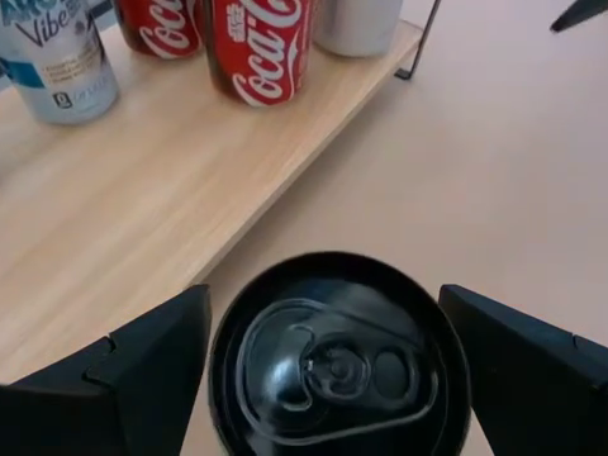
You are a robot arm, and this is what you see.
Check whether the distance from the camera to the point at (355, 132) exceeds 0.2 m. Yes
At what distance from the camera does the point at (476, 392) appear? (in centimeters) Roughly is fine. 9
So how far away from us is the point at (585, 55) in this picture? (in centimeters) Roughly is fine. 45
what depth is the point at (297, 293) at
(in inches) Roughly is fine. 4
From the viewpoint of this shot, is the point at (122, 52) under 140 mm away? No
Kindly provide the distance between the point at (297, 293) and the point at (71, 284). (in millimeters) 153
